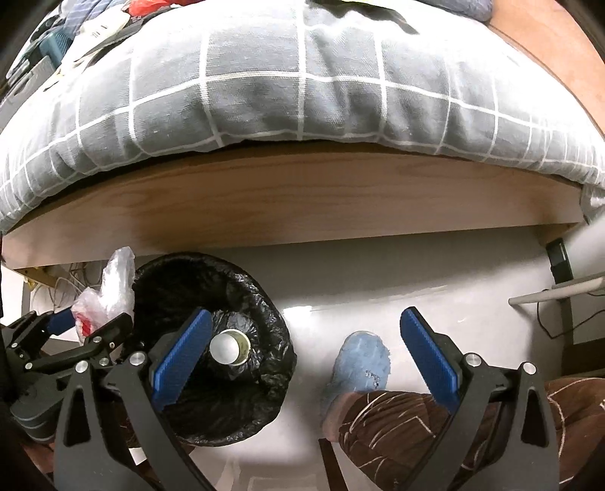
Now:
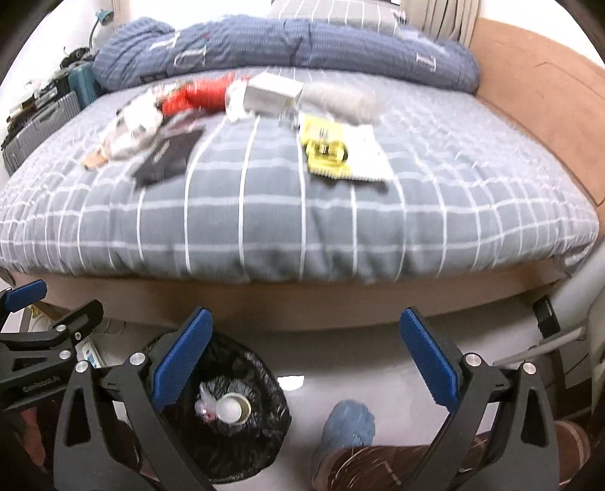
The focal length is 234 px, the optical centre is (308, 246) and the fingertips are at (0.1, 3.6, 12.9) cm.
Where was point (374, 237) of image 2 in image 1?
[409, 73]
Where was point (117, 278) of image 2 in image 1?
[69, 193]
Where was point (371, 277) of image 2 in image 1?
[406, 135]
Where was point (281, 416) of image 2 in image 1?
[283, 355]
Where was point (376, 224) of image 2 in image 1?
[410, 58]
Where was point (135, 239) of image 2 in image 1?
[74, 124]
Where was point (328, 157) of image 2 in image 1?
out of view
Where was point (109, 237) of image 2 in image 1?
[51, 138]
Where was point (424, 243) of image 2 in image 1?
[474, 103]
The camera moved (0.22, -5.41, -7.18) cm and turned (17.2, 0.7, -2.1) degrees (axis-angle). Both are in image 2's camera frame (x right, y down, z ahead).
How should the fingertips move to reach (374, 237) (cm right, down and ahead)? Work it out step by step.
Match in image 1: (409, 73)
Lens distortion: too large to triangulate
Depth by eye ≈ 19.1 cm
Right of the camera = (x − centre x) × depth ÷ focal length = (374 − 308) × 19.1 ÷ 234 = 5.4 cm
Down from the camera = (y − centre y) × depth ÷ focal length = (237 − 246) × 19.1 ÷ 234 = -0.7 cm
From the fingertips = (right, down, depth) − fingertips = (5.4, -0.7, 19.1) − (0.1, 3.6, 12.9) = (5.3, -4.3, 6.2) cm
If I closed now, would that point be between the fingertips? no
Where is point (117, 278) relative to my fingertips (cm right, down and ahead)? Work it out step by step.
Match in image 1: (69, 193)
Lens distortion: too large to triangulate
Depth by eye ≈ 21.8 cm
Right of the camera ≈ -23.9 cm
Down from the camera ≈ 4.0 cm
From the fingertips = (right, down, depth) − fingertips = (-23.9, 4.0, 21.8) − (0.1, 3.6, 12.9) = (-24.0, 0.4, 8.9) cm
If I closed now, would that point be between the fingertips? no
